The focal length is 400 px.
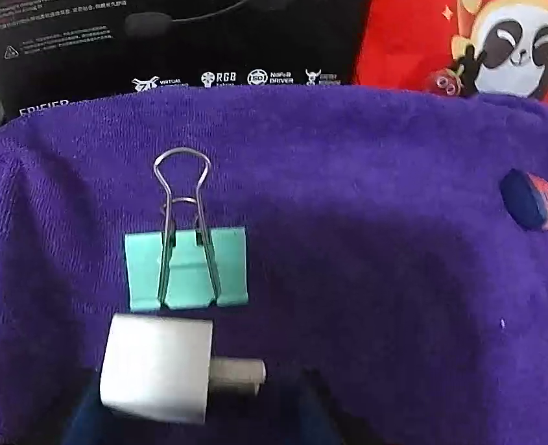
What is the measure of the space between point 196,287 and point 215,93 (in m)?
0.09

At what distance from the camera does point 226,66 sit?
20.7cm

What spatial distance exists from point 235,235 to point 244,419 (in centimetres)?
6.0

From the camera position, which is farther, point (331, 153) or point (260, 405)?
point (331, 153)

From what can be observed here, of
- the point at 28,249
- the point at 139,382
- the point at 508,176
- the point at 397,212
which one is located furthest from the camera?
the point at 508,176

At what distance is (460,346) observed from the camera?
0.467 feet

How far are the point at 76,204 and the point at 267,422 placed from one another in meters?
0.11

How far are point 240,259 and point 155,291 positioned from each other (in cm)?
3.1

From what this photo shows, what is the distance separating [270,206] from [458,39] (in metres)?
0.17

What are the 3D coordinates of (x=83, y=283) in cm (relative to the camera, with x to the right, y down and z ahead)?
(-6.7, 2.1, 12.9)

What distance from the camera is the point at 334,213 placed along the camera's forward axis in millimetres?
176

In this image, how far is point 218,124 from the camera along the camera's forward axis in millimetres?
172

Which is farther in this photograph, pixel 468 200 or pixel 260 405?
pixel 468 200

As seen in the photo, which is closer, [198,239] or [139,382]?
[139,382]

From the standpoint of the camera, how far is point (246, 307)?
138 millimetres

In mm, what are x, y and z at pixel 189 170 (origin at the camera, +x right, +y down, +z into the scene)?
(-36, -23, 170)

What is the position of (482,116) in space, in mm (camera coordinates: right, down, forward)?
(128, -67, 214)

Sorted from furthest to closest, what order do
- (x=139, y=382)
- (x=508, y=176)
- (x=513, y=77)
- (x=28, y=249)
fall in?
(x=513, y=77) → (x=508, y=176) → (x=28, y=249) → (x=139, y=382)

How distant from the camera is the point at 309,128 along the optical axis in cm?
18.7

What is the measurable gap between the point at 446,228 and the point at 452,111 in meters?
0.07

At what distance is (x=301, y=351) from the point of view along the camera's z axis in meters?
0.13

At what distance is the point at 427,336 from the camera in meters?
0.14

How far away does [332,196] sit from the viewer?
0.18 metres
